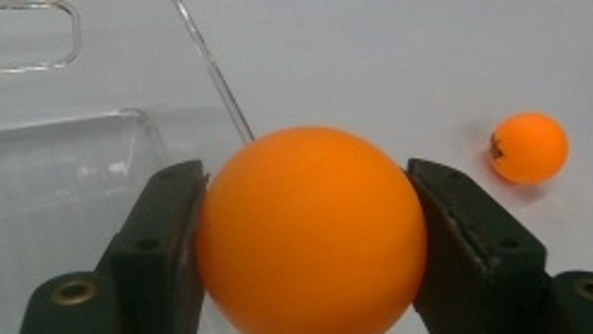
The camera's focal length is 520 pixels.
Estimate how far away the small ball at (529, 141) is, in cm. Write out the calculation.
True size ≈ 3.9 cm
Edge pixels: (529, 114), (529, 186)
Apparent size = 186 - 114 = 72 px
Distance = focal length × true size / apparent size = 520 × 3.9 / 72 = 28.2 cm
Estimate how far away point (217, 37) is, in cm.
31.5
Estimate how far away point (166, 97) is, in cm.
25.9
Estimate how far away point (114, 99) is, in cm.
26.1
